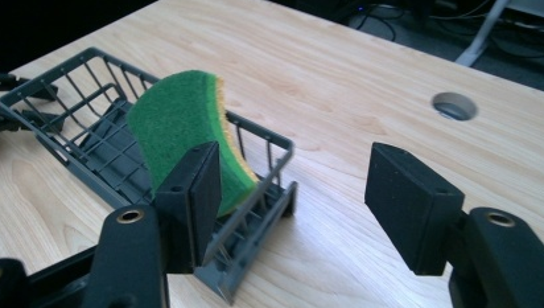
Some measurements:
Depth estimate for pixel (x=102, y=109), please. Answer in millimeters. 367
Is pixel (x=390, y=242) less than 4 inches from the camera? No.
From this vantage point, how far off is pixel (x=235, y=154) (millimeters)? 178
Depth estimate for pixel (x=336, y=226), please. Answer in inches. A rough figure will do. 10
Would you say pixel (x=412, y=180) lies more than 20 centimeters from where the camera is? No.
